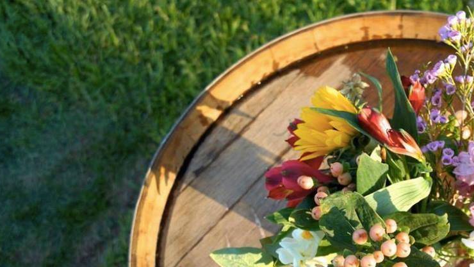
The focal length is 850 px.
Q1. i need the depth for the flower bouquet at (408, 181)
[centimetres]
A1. Approx. 68.4 centimetres.

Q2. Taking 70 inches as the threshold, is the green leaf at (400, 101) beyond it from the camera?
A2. No.

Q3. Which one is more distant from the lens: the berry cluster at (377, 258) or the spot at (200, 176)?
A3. The spot at (200, 176).

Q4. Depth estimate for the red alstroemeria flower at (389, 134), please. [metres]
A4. Approx. 0.667 metres.

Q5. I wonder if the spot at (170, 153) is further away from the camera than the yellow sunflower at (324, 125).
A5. Yes.

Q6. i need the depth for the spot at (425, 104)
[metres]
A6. Approx. 0.731 metres.

